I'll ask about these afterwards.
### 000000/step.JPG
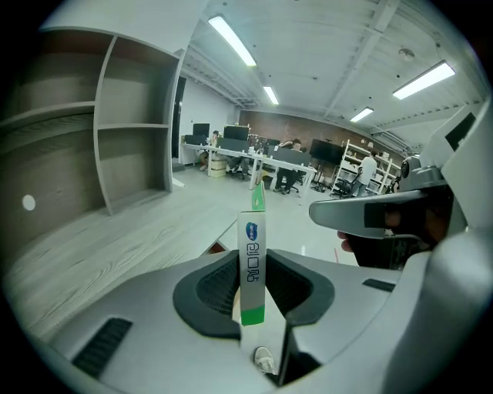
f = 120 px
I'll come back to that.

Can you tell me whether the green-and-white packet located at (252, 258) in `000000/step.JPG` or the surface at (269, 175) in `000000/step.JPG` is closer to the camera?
green-and-white packet located at (252, 258) in `000000/step.JPG`
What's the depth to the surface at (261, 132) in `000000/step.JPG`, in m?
4.45
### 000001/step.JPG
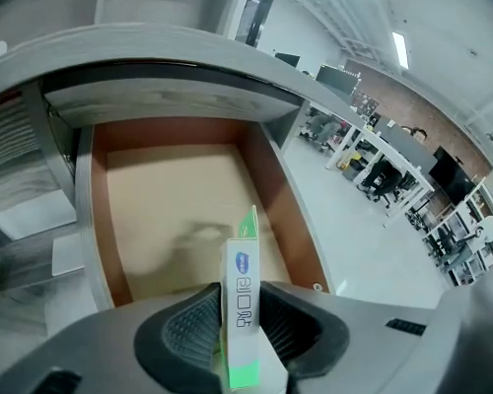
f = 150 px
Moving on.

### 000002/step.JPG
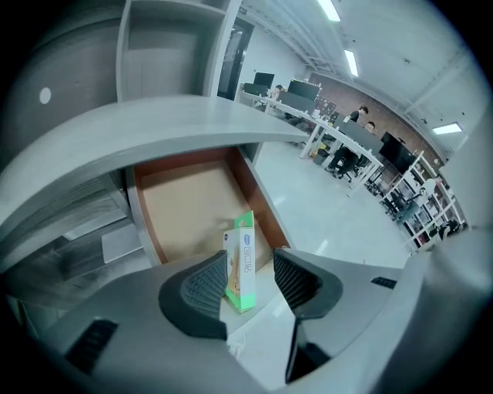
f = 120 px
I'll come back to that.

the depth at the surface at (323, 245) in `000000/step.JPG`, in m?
1.31
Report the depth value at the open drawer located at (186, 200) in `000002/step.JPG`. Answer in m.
0.19
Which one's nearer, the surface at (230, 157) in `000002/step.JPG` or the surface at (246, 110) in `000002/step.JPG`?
surface at (246, 110) in `000002/step.JPG`
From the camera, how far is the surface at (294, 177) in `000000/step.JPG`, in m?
2.64
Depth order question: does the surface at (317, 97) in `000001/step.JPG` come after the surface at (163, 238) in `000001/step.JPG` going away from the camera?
no
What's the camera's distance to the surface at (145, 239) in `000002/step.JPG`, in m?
0.10
